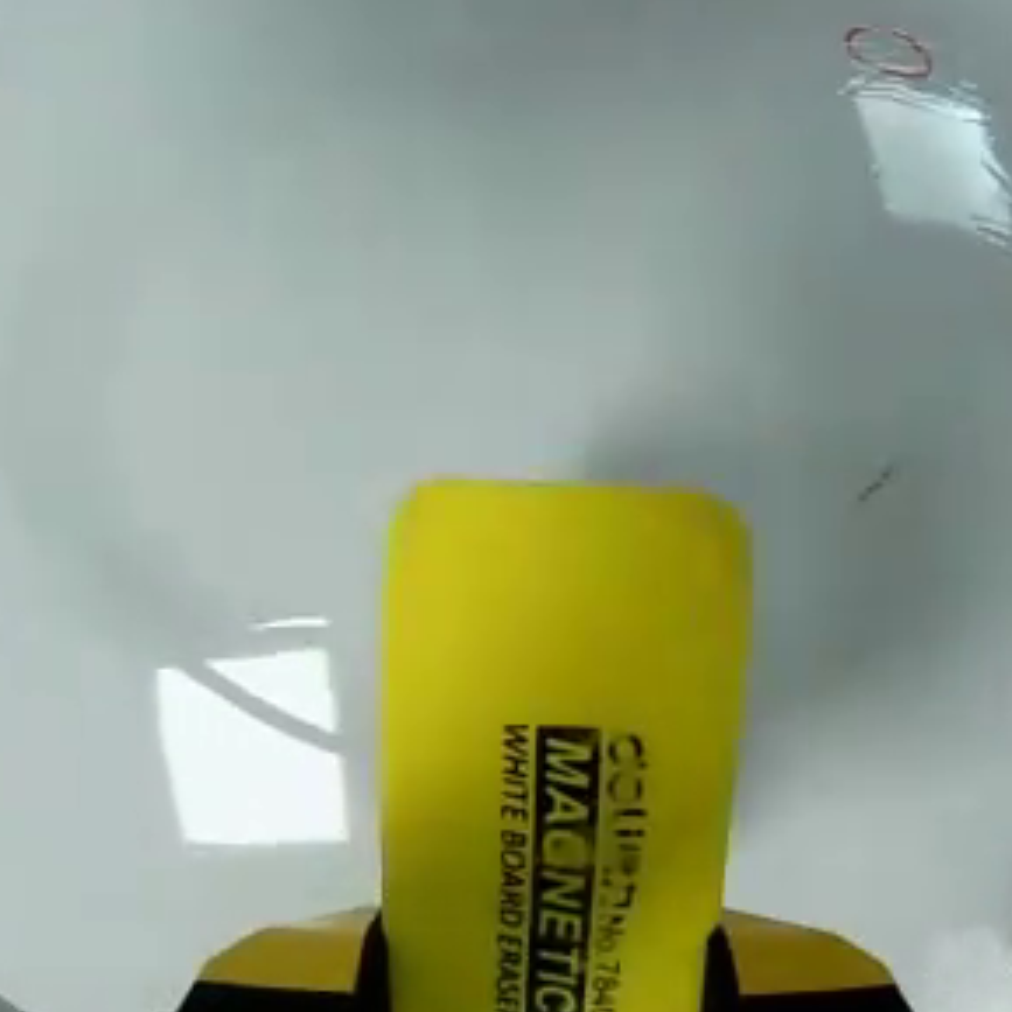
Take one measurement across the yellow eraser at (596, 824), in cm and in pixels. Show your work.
True size ≈ 4.7 cm
Edge pixels: (383, 824), (726, 824)
Apparent size = 726 - 383 = 343 px
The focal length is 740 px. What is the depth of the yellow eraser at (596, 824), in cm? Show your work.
Depth = focal length · true size / apparent size = 740 · 4.7 / 343 = 10.1 cm
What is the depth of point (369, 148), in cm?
18.4
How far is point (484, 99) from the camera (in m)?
0.184
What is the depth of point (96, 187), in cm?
18.1
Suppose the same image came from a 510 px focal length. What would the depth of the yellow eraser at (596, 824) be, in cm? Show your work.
Depth = focal length · true size / apparent size = 510 · 4.7 / 343 = 7.0 cm
